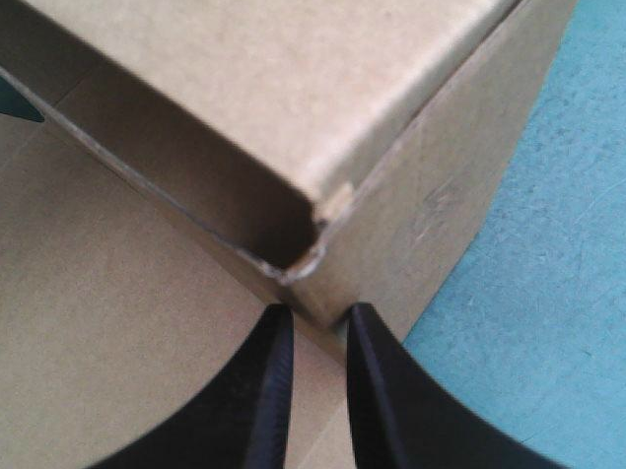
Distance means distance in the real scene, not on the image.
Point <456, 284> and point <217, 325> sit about 5.1 in from each other.
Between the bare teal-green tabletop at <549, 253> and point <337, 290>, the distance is 7.3 in.
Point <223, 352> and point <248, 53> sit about 8.0 in from each other.
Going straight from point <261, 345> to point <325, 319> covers 0.9 in.
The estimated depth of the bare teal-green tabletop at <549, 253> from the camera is 10.0 in.
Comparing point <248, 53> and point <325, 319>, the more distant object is point <325, 319>.
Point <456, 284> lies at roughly 10.1 in from the camera.
